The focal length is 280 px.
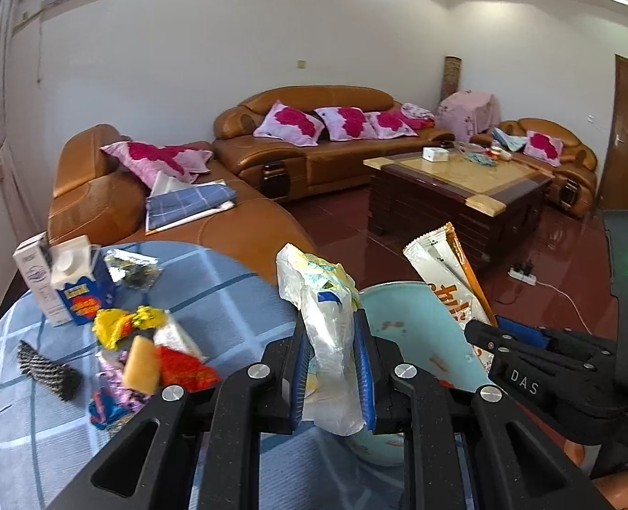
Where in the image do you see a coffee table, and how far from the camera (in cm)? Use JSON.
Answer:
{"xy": [458, 195], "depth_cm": 106.1}

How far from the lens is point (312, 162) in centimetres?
188.9

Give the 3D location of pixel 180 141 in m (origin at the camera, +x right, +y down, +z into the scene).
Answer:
(-1.206, -1.006, 2.186)

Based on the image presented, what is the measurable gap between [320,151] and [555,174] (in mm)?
2260

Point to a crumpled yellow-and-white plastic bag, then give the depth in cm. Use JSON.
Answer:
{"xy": [326, 314], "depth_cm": 11.6}

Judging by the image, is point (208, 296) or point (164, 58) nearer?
point (208, 296)

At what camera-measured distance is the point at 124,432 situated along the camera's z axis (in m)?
0.049

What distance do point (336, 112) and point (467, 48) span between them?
114.20 inches

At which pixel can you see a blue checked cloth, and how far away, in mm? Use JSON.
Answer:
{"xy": [221, 287], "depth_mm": 350}

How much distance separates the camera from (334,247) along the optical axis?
62.25 inches

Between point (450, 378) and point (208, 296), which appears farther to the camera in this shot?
point (450, 378)

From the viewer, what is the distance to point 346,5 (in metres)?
2.249

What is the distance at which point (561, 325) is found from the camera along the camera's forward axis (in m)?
0.918

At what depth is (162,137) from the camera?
2081mm

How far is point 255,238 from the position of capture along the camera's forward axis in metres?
0.921

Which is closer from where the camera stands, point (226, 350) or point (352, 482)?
point (352, 482)

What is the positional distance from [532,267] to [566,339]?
147.1 cm

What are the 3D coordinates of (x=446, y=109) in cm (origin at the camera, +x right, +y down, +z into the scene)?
(176.5, -197.0, 315.2)

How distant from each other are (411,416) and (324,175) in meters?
2.033

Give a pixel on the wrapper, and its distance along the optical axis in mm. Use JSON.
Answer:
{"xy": [449, 282], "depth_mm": 205}

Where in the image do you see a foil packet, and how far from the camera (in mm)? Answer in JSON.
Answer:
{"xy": [134, 266], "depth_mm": 371}

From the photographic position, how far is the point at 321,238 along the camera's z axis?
5.479 feet
